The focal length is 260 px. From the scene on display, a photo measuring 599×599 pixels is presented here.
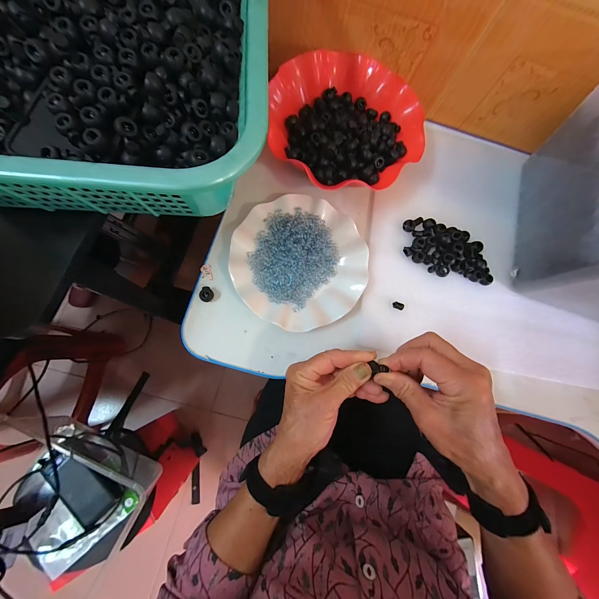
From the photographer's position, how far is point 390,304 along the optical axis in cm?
36.3

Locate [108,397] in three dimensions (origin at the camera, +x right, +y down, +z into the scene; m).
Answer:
(-0.652, 0.336, 0.890)

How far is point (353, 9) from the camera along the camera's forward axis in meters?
0.347

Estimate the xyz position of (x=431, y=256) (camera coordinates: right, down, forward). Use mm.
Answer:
(193, -63, 380)

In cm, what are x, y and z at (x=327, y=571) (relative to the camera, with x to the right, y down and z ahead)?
(2.7, 26.2, 25.1)

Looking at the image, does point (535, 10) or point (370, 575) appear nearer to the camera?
point (370, 575)

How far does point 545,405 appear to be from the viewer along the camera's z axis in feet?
1.204

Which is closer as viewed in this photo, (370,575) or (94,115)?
(94,115)

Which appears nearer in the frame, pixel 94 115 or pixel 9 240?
pixel 94 115

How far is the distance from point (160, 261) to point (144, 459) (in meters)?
0.442

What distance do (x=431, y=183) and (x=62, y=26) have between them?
18.13 inches

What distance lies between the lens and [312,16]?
1.198ft

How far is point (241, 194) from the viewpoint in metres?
0.385

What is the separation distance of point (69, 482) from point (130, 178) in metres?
0.663

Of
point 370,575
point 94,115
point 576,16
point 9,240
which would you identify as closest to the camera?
point 94,115

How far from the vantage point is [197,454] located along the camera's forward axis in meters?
0.867

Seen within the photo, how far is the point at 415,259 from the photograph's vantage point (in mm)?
378

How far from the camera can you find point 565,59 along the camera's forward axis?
34.5cm

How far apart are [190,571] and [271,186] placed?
467 mm

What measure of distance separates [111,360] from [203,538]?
2.675ft

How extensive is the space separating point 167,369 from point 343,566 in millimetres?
851

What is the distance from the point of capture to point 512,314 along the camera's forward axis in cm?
37.9

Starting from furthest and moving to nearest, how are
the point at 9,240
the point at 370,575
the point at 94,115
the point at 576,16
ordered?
the point at 9,240, the point at 576,16, the point at 370,575, the point at 94,115
